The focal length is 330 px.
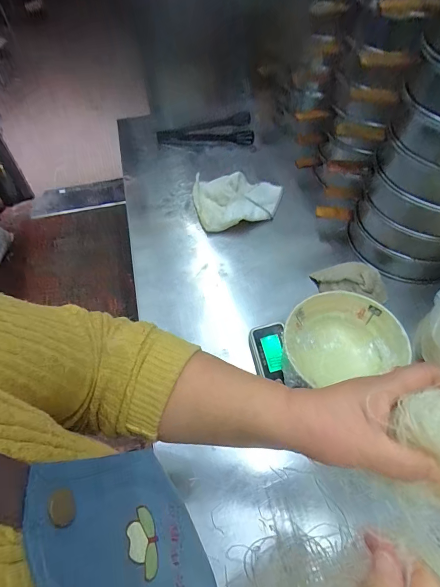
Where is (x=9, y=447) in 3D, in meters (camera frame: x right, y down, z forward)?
(-0.096, 0.070, 0.145)

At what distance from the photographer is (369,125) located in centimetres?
70.5

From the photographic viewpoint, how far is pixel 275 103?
35.57 inches

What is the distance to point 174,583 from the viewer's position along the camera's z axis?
0.681 feet

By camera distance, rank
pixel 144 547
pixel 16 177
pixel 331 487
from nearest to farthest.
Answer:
pixel 144 547 < pixel 331 487 < pixel 16 177

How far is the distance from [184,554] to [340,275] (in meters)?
0.541

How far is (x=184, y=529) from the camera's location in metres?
0.251

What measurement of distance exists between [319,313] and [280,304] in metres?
0.129

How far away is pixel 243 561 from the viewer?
1.349 ft

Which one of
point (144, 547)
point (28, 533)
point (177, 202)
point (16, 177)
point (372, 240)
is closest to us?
point (28, 533)

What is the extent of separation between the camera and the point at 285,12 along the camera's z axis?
67.4 cm

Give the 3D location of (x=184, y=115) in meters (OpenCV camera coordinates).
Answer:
(-0.097, -0.473, 0.922)

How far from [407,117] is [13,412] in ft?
2.054

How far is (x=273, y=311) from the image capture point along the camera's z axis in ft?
2.112

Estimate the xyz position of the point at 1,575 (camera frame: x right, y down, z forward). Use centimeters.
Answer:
(-8.4, 10.8, 11.9)

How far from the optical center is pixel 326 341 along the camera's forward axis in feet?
1.748

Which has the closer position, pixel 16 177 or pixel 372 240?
pixel 372 240

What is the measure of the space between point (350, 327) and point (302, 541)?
0.312m

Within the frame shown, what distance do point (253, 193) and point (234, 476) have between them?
2.075 ft

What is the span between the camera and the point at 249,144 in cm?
97.5

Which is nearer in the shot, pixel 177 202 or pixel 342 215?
pixel 342 215

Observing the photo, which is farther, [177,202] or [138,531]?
[177,202]

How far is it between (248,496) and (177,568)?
27.6 cm
